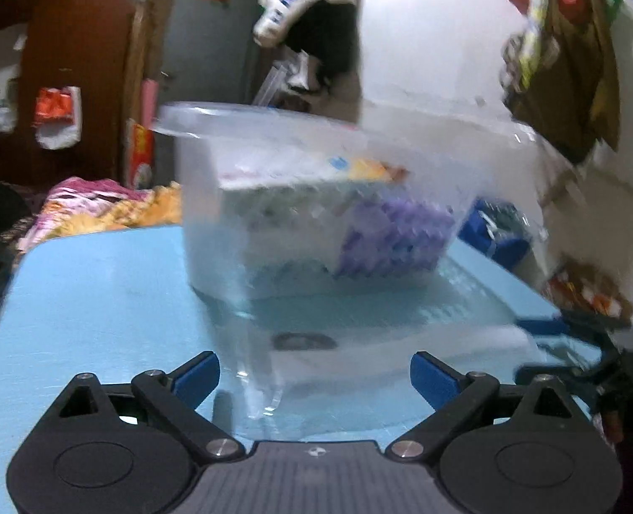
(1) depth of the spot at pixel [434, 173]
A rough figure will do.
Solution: Approximately 22 cm
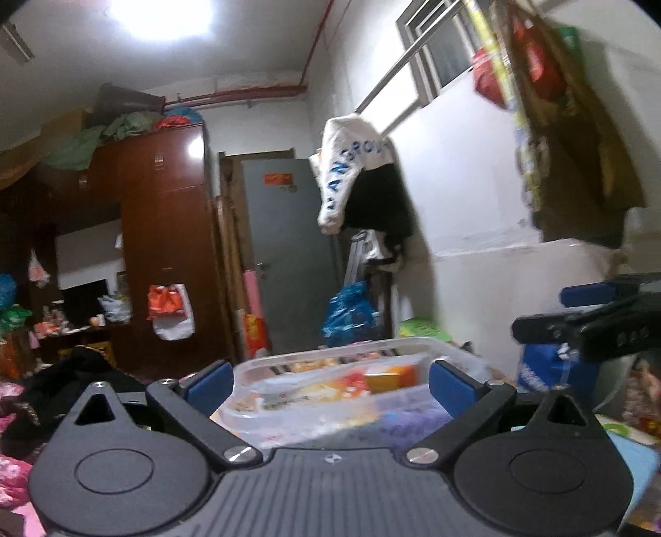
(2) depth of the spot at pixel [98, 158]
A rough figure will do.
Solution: Approximately 196 cm
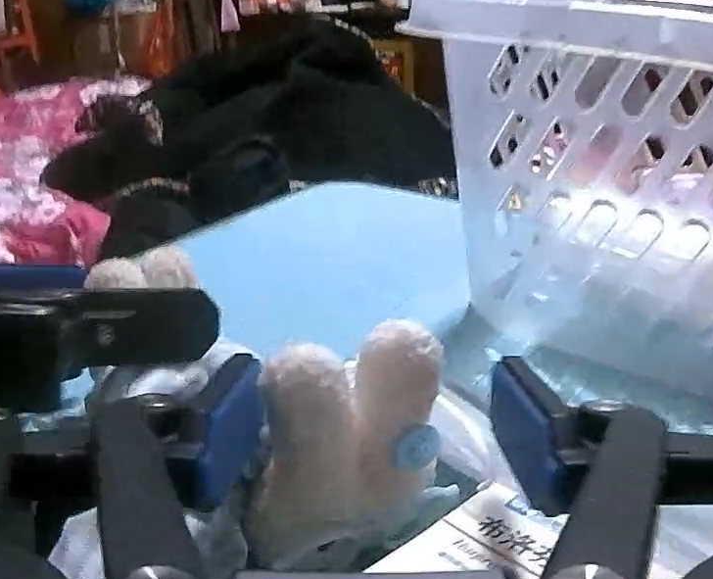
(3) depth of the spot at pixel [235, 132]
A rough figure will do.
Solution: Approximately 127 cm
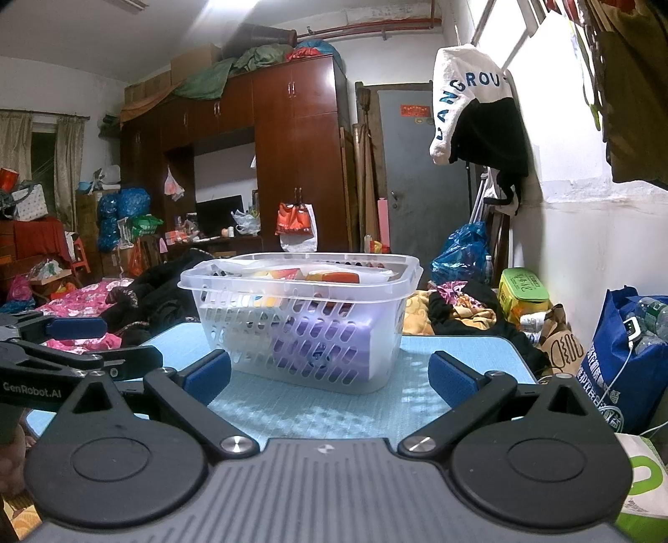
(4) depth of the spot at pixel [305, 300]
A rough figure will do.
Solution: Approximately 30 cm
